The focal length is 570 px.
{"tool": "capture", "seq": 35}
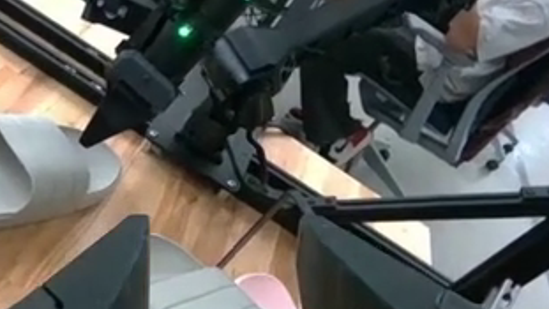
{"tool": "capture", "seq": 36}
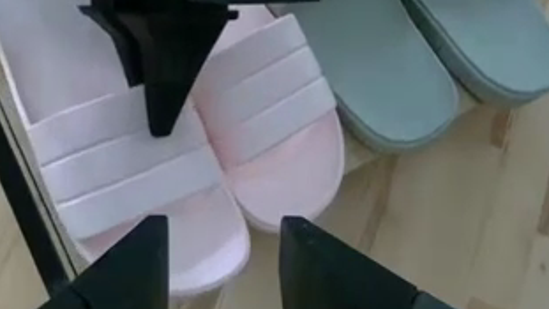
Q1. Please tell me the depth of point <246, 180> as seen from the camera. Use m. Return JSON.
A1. {"answer_m": 0.354}

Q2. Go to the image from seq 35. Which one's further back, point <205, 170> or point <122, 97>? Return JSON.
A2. {"answer": "point <205, 170>"}

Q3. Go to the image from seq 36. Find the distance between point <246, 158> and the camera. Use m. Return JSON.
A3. {"answer_m": 0.349}

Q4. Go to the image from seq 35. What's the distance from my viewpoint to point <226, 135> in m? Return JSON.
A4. {"answer_m": 0.660}

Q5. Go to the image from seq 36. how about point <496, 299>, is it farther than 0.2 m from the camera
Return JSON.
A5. {"answer": true}

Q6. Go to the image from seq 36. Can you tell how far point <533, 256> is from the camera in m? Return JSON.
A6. {"answer_m": 0.497}

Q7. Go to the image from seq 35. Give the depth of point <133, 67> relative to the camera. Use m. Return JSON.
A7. {"answer_m": 0.478}

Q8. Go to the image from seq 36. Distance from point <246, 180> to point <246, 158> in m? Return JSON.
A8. {"answer_m": 0.015}

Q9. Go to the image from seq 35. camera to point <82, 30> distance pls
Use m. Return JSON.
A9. {"answer_m": 0.720}

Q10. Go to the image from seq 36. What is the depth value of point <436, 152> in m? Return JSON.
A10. {"answer_m": 0.500}

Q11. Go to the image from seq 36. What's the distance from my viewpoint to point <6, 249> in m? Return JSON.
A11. {"answer_m": 0.404}

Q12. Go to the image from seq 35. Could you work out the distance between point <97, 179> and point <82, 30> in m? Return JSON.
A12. {"answer_m": 0.278}

